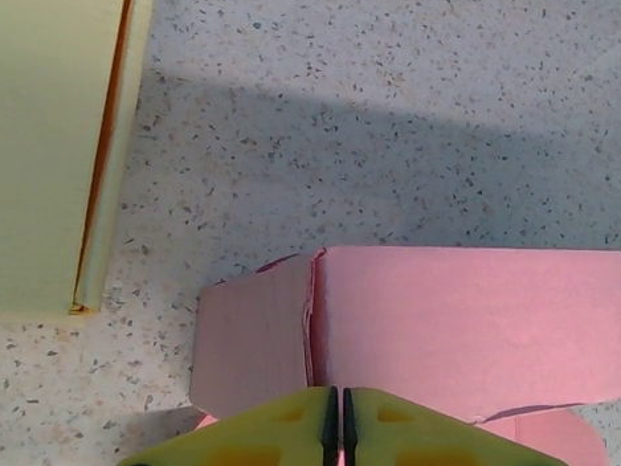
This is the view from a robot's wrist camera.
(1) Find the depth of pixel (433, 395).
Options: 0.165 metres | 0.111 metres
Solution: 0.111 metres
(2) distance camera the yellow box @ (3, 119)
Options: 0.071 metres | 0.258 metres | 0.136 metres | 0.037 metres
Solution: 0.136 metres
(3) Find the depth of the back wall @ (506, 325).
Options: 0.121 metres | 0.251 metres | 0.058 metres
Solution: 0.121 metres
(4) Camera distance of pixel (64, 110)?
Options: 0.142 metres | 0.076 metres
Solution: 0.142 metres
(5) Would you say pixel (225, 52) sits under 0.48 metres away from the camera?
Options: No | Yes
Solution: Yes
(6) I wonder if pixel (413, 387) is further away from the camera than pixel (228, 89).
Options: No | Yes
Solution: No
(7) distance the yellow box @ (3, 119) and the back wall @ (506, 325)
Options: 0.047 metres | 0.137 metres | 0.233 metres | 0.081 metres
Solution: 0.137 metres
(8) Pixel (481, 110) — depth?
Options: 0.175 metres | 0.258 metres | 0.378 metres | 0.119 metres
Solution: 0.258 metres
